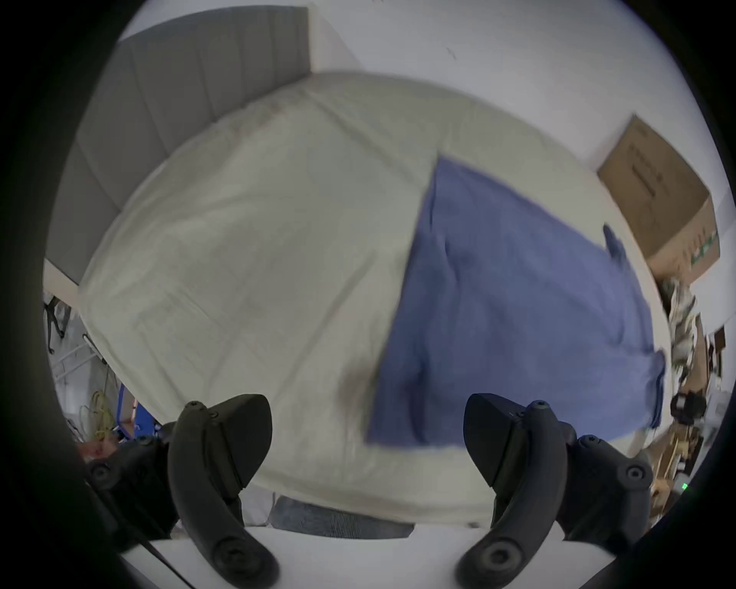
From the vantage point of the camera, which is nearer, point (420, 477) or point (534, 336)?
point (420, 477)

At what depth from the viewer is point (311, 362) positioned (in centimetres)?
14.7

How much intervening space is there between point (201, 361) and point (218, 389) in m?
0.028

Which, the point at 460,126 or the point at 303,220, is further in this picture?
the point at 460,126

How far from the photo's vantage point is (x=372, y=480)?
0.393 ft

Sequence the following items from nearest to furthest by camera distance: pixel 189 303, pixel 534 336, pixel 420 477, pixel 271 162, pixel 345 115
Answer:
pixel 420 477
pixel 189 303
pixel 534 336
pixel 271 162
pixel 345 115

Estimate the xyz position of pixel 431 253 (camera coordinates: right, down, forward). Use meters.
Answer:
(0.059, -0.039, 0.196)

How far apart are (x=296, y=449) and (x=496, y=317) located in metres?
0.199

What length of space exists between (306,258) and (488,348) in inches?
7.01

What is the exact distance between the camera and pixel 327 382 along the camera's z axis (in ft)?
0.467

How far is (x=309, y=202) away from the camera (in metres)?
0.210

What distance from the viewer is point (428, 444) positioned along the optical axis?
0.135 meters

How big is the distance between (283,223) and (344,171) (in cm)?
10.4

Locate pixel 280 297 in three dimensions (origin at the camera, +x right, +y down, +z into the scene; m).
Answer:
(-0.070, 0.002, 0.165)

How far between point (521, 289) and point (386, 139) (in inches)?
11.07

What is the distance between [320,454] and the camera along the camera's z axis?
0.121 meters

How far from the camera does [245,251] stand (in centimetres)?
18.1

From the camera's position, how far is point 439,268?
0.190 meters

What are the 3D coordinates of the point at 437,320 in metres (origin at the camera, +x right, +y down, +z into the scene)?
(0.057, 0.020, 0.172)

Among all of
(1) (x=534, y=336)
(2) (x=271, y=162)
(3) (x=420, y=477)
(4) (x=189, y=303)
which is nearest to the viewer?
(3) (x=420, y=477)

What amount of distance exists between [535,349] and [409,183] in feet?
0.759

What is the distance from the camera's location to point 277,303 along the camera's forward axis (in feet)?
0.534
